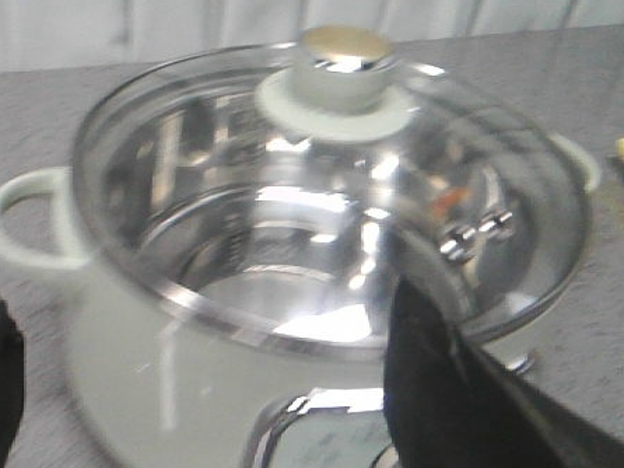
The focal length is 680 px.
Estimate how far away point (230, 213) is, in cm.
42.6
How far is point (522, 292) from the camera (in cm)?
26.3
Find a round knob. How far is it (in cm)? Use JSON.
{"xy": [343, 65], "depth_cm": 28.3}
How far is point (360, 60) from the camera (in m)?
0.283
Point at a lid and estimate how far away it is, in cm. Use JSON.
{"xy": [266, 187], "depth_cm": 43.3}
